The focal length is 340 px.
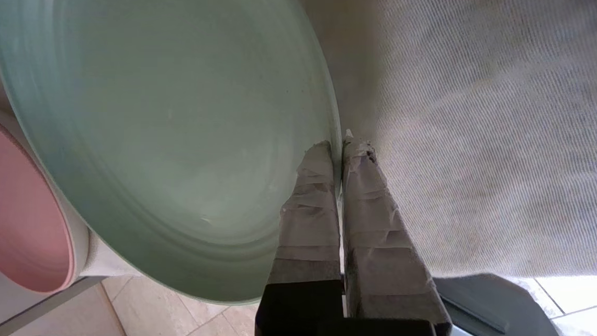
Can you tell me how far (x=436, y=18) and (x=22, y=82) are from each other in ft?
0.711

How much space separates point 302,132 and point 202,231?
10.8 centimetres

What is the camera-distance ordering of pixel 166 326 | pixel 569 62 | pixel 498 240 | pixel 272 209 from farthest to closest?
1. pixel 166 326
2. pixel 272 209
3. pixel 498 240
4. pixel 569 62

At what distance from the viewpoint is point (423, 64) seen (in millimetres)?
110

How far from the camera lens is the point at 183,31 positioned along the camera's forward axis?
0.563 ft

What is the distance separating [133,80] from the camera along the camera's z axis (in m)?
0.199

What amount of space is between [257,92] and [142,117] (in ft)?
0.287

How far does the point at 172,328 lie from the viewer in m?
1.393

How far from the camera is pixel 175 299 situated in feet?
4.300

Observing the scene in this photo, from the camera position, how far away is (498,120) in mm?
112

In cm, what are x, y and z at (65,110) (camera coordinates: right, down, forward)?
(-14.1, -3.5, 20.6)

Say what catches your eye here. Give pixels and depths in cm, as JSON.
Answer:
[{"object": "plate", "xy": [172, 124], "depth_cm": 20.4}]

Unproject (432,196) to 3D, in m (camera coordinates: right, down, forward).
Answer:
(0.057, 0.012, 0.141)

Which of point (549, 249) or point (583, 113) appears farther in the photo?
point (549, 249)

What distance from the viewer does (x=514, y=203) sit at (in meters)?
0.127

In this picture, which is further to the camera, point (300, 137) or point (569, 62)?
point (300, 137)

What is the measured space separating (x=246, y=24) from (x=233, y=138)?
6.2cm

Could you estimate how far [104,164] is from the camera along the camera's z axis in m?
0.220
